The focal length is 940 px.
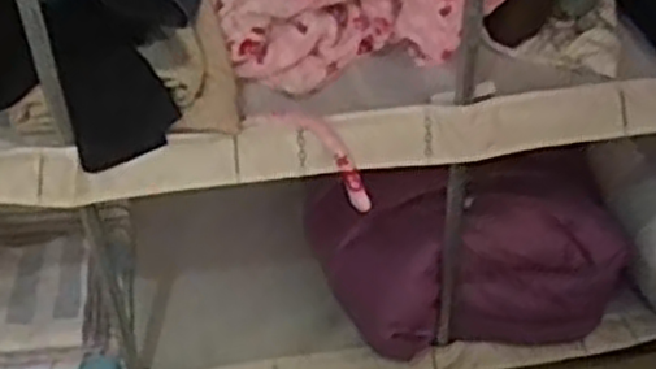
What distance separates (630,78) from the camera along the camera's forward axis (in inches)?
40.00

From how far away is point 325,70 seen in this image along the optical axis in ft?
3.382

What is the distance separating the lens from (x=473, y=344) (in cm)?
125.2

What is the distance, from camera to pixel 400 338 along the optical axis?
46.42 inches

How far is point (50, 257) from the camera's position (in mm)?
1262

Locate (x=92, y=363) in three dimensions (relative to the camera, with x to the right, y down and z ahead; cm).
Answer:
(-29.9, 22.7, 118.7)

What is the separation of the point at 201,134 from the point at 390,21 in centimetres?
24.6

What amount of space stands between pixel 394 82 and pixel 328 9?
0.353 ft

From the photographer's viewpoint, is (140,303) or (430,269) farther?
(140,303)

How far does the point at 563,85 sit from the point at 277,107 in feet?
1.017

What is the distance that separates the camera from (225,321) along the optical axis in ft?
4.240

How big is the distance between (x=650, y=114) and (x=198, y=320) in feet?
2.117

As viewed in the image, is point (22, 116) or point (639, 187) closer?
point (22, 116)

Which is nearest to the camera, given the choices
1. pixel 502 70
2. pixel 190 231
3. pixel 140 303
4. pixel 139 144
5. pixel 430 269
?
pixel 139 144

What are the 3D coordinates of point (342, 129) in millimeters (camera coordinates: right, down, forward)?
(14, -56, 953)

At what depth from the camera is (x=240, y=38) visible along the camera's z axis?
99.1 cm

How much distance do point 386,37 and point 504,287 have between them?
348 mm

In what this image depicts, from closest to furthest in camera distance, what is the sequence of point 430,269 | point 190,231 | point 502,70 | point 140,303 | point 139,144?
point 139,144 < point 502,70 < point 430,269 < point 140,303 < point 190,231

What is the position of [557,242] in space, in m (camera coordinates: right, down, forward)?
(0.271, 0.068, 1.124)

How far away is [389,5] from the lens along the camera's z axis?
1037mm

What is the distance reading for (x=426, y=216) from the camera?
3.729 feet

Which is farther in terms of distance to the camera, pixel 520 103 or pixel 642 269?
pixel 642 269

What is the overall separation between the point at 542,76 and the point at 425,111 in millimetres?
152
